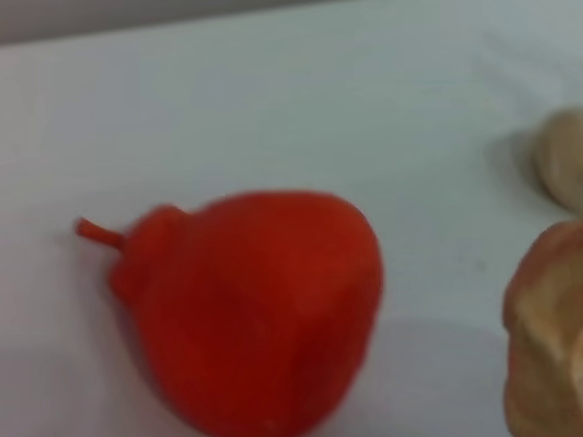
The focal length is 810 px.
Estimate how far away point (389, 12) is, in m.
0.443
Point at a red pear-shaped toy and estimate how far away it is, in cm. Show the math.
Position in the image: (251, 313)
Edges: (138, 338), (379, 300)
Span in pixels = √((379 − 138)² + (338 − 300)²) = 244 px
True span ≈ 7.6 cm
Distance from the camera = focal length × true span / span in pixels = 810 × 7.6 / 244 = 25.2 cm
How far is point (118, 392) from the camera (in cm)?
25.6
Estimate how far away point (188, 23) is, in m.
0.379
